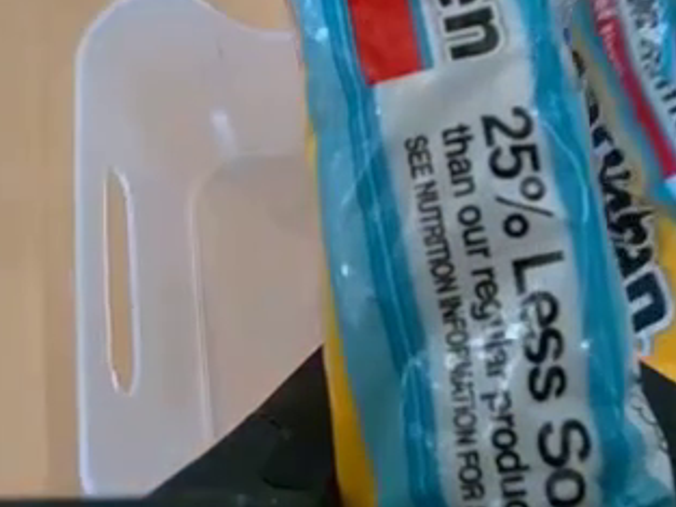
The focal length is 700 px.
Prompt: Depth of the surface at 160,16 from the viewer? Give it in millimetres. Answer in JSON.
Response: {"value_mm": 268}

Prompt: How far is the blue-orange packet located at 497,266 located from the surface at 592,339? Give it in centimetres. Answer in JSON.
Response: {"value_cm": 1.0}

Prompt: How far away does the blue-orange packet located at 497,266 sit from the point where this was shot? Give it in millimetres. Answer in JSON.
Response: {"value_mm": 62}

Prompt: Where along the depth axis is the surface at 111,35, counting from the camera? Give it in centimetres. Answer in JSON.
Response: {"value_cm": 26.5}

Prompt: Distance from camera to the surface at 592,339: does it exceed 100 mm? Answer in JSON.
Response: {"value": false}

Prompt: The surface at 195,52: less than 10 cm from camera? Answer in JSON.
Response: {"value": false}

